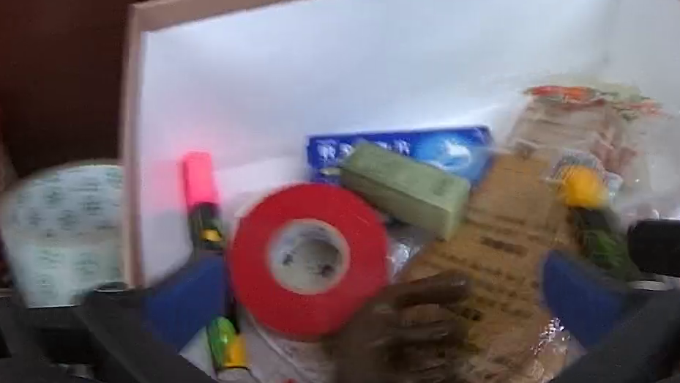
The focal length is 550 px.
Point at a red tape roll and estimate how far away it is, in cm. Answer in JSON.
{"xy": [308, 255], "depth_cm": 24.2}
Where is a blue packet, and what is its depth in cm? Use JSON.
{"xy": [458, 152], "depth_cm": 31.0}
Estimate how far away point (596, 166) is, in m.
0.271
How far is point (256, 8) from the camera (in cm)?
26.4
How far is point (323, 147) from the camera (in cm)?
30.3
